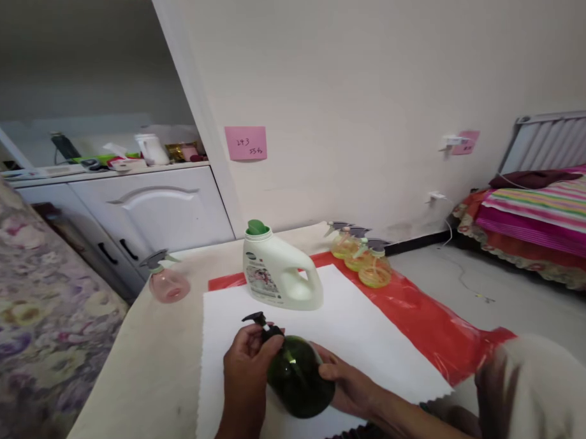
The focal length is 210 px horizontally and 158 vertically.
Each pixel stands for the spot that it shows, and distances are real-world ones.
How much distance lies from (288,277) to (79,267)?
464mm

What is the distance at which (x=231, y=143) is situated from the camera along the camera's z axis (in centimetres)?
68.2

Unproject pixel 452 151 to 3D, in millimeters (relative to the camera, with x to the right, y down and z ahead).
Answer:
(787, -448, 1055)

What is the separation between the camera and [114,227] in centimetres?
71.5

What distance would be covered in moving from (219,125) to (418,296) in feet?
2.787

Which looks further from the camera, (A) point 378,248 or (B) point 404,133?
(B) point 404,133

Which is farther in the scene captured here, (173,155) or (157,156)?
(173,155)

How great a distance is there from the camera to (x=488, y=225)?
111.4cm

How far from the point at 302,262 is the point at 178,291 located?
391 millimetres

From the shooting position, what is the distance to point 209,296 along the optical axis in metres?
0.557

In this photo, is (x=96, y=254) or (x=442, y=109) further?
(x=442, y=109)

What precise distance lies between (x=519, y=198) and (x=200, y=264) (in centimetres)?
139.8

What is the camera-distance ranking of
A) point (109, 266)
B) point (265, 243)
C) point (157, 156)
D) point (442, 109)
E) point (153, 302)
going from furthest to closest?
point (442, 109) → point (109, 266) → point (157, 156) → point (153, 302) → point (265, 243)

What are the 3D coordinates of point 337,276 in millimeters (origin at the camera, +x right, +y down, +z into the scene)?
(128, 216, 609)

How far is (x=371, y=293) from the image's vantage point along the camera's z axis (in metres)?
0.541

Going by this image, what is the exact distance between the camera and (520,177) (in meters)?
0.960

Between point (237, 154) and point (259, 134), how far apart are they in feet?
0.380

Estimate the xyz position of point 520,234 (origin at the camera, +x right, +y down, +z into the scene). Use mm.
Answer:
(1038, 89, 1005)

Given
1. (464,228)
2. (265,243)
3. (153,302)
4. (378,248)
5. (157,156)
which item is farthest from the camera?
(464,228)

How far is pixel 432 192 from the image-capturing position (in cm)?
118.9

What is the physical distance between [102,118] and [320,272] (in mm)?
1136

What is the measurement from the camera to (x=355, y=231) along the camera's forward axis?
56.4 cm

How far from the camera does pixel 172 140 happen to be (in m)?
0.815
